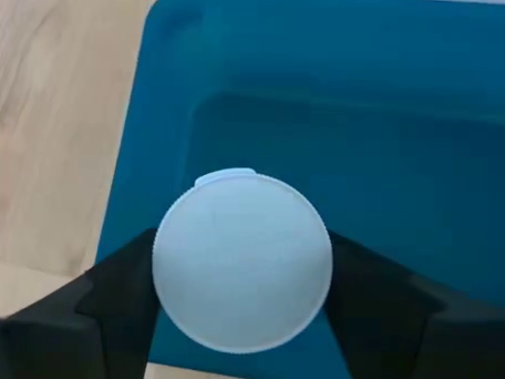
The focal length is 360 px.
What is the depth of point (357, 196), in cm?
17.2
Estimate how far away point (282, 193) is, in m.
0.090
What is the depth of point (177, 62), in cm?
15.0
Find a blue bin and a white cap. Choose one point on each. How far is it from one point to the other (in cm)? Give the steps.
Blue bin: at (374, 96), depth ≈ 17.5 cm
White cap: at (241, 257), depth ≈ 8.9 cm
Offset across the image ≈ 9.5 cm
Depth offset = 17.5 - 8.9 = 8.6 cm
Straight-line distance = sqrt(offset across the image^2 + depth offset^2) = sqrt(9.5^2 + 8.6^2) = 12.8 cm
